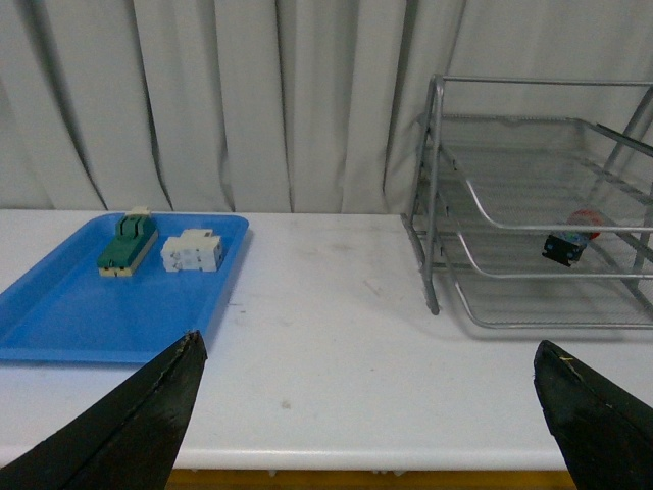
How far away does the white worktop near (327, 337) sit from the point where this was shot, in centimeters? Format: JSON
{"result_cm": 48.5}
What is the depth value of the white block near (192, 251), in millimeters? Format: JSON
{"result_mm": 583}
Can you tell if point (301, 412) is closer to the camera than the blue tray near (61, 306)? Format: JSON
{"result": true}
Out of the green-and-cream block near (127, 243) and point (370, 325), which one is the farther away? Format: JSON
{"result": "green-and-cream block near (127, 243)"}
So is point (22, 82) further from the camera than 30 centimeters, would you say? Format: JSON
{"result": true}
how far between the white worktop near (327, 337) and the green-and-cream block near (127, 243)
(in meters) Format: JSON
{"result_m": 0.343}
